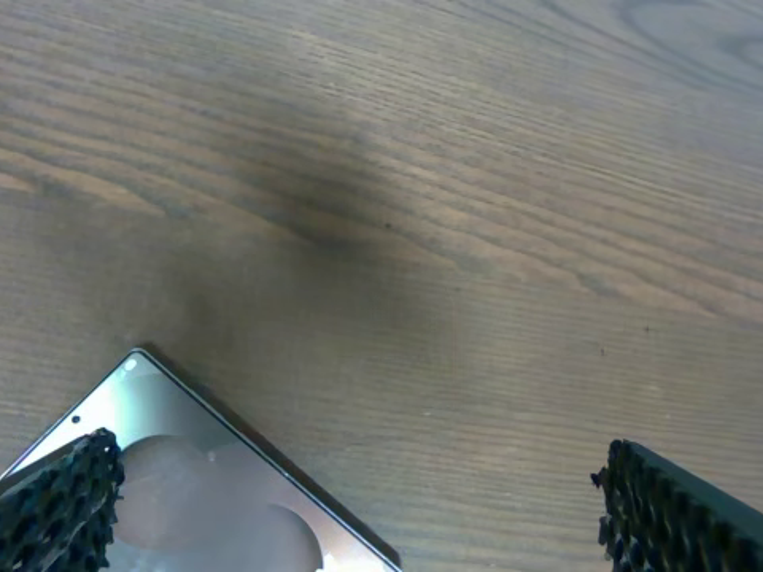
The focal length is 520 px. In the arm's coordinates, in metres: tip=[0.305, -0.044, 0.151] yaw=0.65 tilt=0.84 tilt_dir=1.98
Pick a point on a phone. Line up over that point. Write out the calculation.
Phone: at (221, 510)
Where the gripper would land: (282, 472)
Gap right in the image ≈ -0.024 m
Gap up in the image ≈ -0.017 m
Image right, in the arm's axes = (cos(yaw), sin(yaw)) = (cos(0.65), sin(0.65)) = (0.796, 0.605)
Image up, in the arm's axes = (-sin(yaw), cos(yaw)) = (-0.605, 0.796)
Move = gap right * image right + gap up * image up = -0.024 * (0.796, 0.605) + (-0.017) * (-0.605, 0.796) = (-0.009, -0.028) m
Target = tip + move = (0.305, -0.044) + (-0.009, -0.028) = (0.296, -0.072) m
Length of the move = sqrt((-0.009)^2 + (-0.028)^2) = 0.029 m
Lined up to begin with (within 0.02 m)? 0.029 >= 0.02, so no
